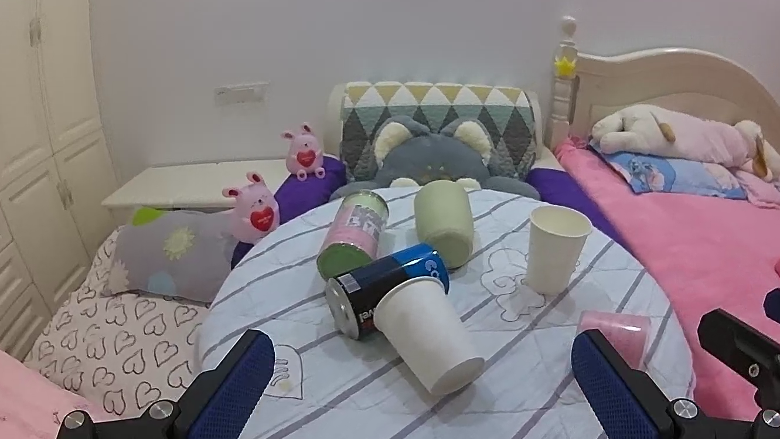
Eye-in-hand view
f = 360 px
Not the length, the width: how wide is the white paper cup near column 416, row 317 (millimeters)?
57

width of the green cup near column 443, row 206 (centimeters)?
6.8

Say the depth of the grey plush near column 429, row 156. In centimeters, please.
103.3

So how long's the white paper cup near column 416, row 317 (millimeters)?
99

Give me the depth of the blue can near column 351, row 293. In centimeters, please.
30.6

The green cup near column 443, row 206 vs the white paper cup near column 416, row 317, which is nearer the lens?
white paper cup

